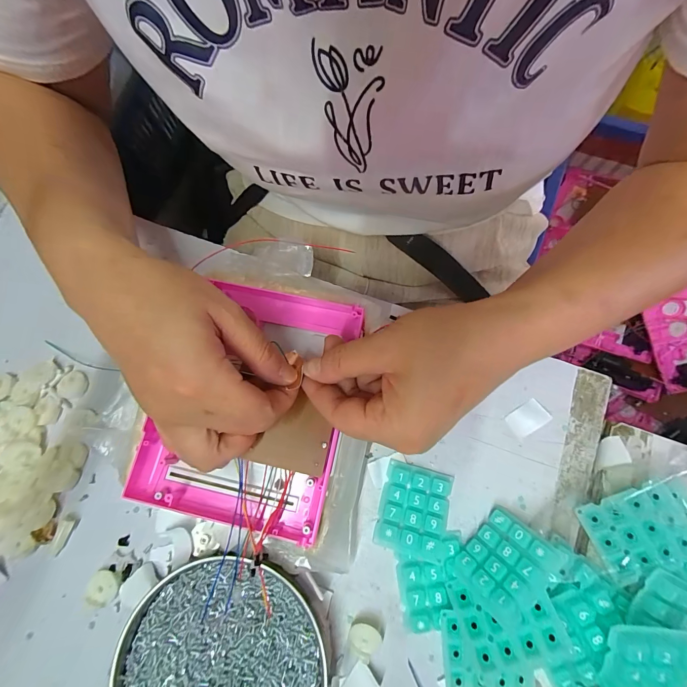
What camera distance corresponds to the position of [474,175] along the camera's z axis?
205mm

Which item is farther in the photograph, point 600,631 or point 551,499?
point 551,499

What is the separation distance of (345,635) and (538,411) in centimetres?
21.5

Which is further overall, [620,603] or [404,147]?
[620,603]

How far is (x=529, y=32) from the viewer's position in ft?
0.44

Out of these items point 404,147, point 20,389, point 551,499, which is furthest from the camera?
point 20,389

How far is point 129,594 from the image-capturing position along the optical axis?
252 millimetres

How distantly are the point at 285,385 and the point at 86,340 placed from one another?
0.34 meters

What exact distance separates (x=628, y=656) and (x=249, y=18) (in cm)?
38.8

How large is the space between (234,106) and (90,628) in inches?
14.30

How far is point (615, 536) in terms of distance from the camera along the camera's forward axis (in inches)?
9.04

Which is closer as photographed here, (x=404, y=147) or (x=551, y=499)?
(x=404, y=147)

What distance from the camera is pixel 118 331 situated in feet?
0.55

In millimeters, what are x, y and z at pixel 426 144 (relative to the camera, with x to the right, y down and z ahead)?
(43, -104, 178)

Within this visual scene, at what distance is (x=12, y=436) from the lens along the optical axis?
27.4 cm

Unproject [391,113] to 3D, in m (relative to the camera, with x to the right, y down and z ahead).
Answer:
(0.023, -0.110, 0.164)

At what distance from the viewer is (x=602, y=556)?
0.750 ft

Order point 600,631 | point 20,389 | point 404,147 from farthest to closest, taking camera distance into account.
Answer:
point 20,389
point 600,631
point 404,147

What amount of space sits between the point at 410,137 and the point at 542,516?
10.67 inches

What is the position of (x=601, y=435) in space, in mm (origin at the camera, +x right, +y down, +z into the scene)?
(199, 71, 264)

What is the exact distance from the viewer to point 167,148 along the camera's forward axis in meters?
0.86

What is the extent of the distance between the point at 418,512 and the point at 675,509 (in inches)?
6.45

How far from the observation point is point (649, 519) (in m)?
0.23
